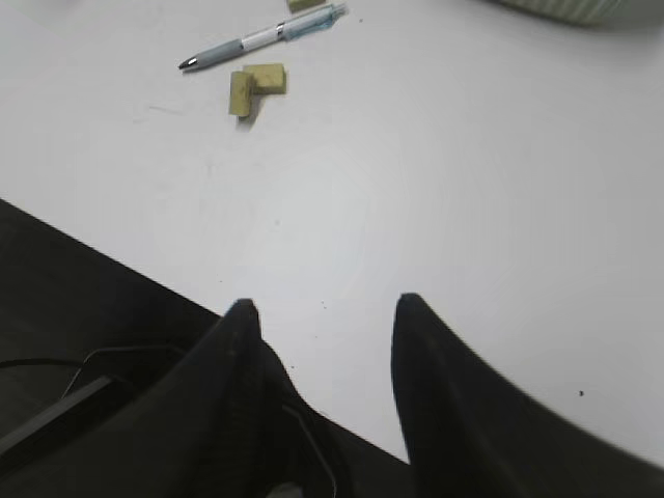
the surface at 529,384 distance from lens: 328 millimetres
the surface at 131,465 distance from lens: 61 millimetres
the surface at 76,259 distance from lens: 1147 millimetres
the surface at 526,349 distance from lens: 333 millimetres
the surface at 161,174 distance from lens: 390 millimetres
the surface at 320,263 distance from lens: 361 millimetres
